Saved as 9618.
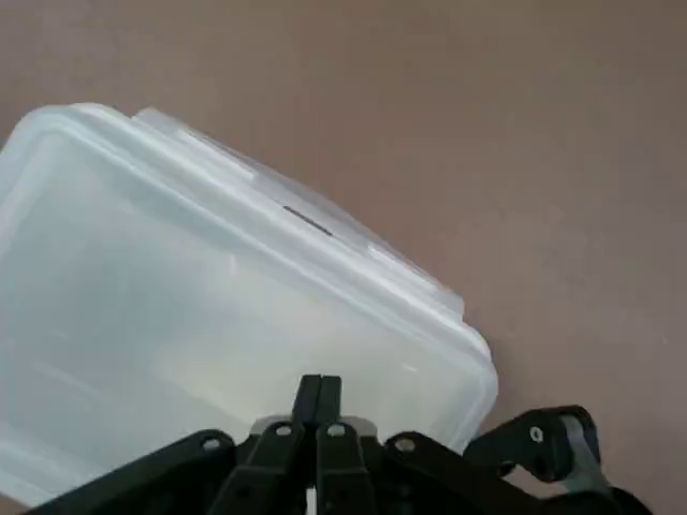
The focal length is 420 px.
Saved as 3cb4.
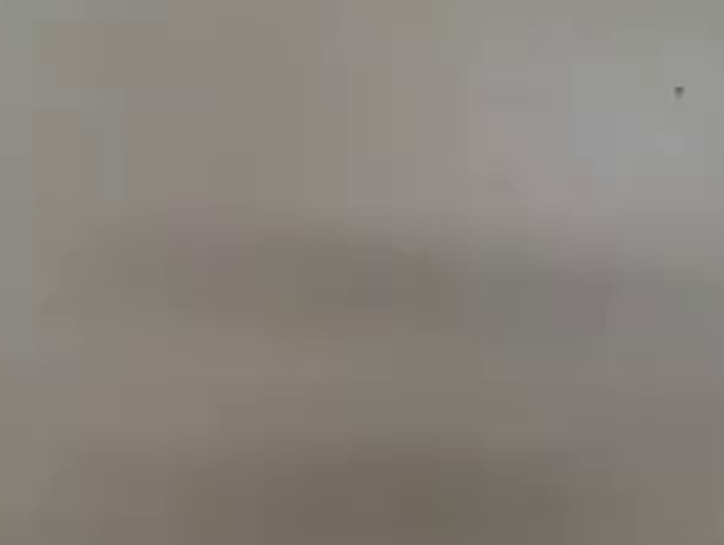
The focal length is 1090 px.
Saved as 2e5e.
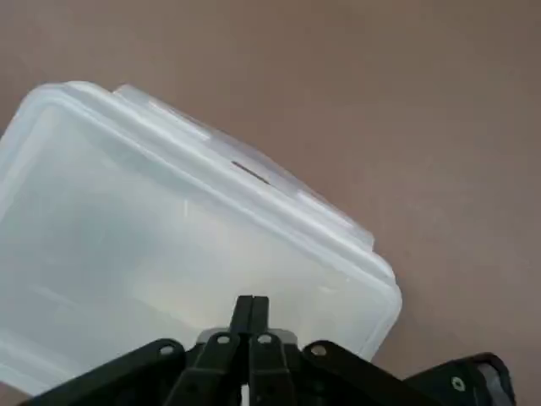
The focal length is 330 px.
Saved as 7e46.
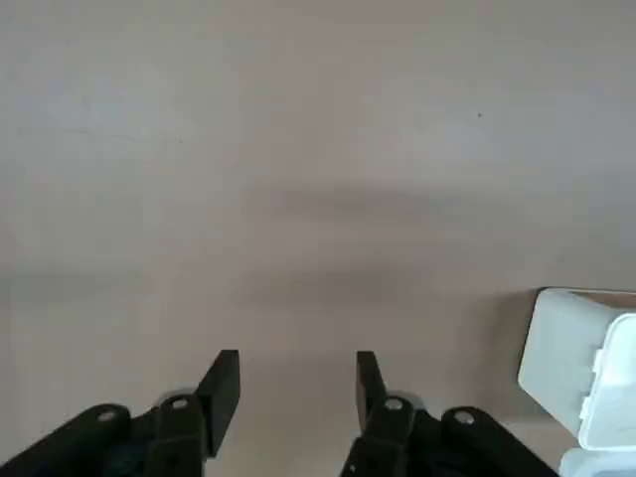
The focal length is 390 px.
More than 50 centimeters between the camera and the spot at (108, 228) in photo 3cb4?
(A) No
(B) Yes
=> A
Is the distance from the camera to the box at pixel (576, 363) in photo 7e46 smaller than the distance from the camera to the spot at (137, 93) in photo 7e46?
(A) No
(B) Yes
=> A
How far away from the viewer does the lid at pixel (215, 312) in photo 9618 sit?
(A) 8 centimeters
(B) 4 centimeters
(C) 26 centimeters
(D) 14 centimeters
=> C
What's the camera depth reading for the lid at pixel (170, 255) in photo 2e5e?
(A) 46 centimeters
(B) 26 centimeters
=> B
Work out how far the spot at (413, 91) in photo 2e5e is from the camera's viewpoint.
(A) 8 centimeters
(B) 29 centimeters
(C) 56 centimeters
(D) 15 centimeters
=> B
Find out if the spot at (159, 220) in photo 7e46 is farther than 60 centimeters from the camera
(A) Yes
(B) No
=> B
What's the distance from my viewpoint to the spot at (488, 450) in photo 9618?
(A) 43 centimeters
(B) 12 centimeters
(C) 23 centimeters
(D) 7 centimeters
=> C
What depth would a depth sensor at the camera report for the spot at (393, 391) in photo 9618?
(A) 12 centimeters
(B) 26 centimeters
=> B
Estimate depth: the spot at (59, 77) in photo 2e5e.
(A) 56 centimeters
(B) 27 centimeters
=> B
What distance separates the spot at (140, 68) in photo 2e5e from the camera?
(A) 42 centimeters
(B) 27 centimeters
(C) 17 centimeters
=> B
